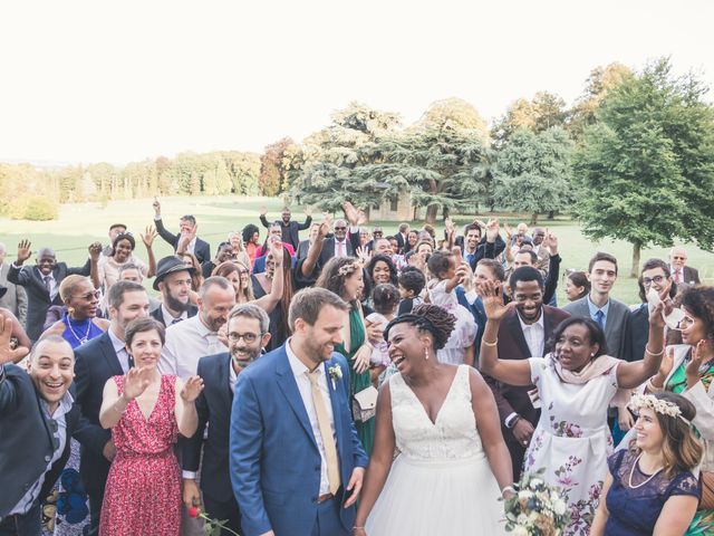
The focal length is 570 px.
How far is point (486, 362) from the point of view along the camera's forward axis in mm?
3971

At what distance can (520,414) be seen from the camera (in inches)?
183

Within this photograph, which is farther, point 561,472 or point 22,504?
point 561,472

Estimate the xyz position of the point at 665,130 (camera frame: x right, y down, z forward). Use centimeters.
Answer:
(1162, -519, 2138)

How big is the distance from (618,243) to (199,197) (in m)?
47.3

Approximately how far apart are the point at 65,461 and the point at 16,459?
1.69 ft

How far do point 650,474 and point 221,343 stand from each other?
300cm

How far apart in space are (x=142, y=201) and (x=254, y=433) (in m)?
59.8

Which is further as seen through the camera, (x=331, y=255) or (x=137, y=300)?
(x=331, y=255)

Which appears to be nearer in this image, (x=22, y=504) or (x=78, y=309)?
(x=22, y=504)

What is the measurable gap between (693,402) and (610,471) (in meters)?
0.71

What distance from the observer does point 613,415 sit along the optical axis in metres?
4.90

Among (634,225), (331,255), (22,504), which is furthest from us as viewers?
(634,225)

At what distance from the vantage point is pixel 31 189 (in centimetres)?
4459

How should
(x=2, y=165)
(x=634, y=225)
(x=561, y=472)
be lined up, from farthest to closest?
(x=2, y=165), (x=634, y=225), (x=561, y=472)

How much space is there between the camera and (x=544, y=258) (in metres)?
10.7

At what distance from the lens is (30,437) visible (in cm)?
318

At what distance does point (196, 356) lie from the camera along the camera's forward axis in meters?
4.33

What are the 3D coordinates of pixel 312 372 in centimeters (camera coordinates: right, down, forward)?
(-25, 59, 319)

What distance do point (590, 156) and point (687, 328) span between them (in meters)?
20.5

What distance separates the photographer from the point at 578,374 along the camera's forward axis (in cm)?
391

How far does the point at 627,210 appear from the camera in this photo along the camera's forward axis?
20953mm

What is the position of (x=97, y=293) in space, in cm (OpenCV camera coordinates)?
(-258, 25, 564)
